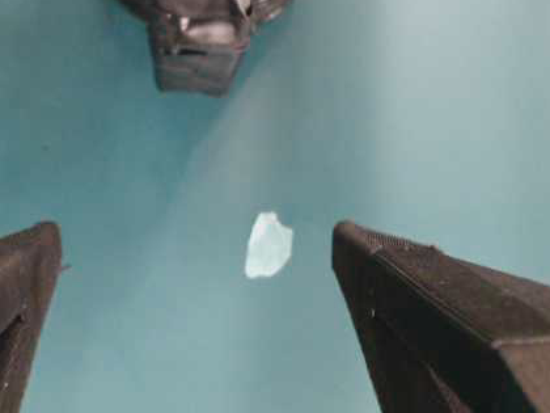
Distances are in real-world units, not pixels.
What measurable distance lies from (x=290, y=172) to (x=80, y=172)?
2.25 inches

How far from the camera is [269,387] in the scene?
218 mm

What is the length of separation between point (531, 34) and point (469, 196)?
52 mm

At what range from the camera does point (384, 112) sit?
23.6 cm

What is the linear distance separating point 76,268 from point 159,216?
0.085 feet

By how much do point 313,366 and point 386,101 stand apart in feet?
0.250

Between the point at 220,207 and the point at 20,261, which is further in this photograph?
the point at 220,207

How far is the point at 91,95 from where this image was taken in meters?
0.228

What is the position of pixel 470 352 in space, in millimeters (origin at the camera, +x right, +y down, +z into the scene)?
(24, 18, 107)

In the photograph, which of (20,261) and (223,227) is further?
(223,227)

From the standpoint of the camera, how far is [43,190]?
221mm

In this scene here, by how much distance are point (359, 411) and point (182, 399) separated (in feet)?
0.152

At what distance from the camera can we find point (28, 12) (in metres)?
0.230

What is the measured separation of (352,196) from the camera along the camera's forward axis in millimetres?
230

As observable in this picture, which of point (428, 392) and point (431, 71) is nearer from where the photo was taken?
point (428, 392)

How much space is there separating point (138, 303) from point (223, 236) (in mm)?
29

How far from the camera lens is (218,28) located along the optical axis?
0.167m

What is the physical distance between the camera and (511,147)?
23.8 cm

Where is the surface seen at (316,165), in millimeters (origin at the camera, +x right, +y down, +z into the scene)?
(11, -11, 231)

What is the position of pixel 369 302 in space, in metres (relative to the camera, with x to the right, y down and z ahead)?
(0.016, 0.017, 0.147)

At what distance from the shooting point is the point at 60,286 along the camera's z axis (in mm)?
217
